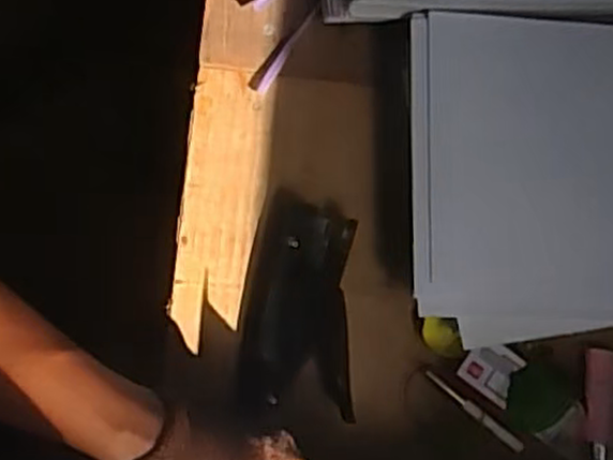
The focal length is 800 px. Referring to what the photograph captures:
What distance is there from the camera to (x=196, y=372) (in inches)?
21.88

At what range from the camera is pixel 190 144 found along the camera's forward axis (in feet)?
1.978

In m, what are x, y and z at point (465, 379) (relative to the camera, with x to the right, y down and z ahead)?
(0.112, 0.104, 0.559)

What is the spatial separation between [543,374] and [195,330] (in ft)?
0.814

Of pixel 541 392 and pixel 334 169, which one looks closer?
pixel 541 392

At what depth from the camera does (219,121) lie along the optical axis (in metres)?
0.612

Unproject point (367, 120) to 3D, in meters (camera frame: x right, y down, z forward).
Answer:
(0.047, -0.085, 0.618)

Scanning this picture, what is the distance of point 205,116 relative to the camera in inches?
24.00

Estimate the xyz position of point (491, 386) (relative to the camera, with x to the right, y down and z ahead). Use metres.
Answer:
(0.129, 0.109, 0.555)

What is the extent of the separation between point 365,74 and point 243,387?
0.261 metres

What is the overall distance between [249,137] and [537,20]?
0.238m

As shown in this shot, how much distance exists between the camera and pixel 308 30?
0.628m

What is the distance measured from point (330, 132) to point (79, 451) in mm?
323

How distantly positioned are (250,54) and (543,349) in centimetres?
31.2

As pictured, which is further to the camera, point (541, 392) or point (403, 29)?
point (403, 29)

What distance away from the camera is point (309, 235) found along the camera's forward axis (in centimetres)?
56.4

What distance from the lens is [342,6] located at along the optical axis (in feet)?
1.972

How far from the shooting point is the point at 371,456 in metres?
0.574

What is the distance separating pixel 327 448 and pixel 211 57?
31.1cm

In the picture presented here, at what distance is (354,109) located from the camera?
623mm

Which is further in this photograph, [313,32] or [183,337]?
[313,32]
